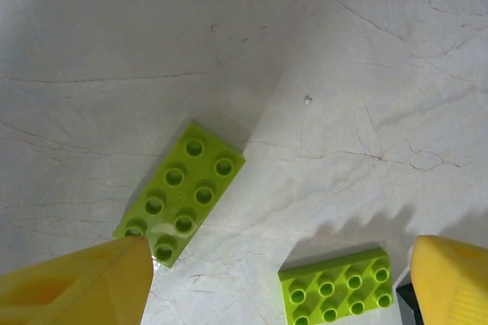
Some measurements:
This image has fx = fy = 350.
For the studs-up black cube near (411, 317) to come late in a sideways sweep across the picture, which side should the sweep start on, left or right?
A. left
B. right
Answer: A.
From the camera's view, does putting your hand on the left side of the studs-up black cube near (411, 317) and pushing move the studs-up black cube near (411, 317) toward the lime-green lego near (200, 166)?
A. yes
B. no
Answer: B.
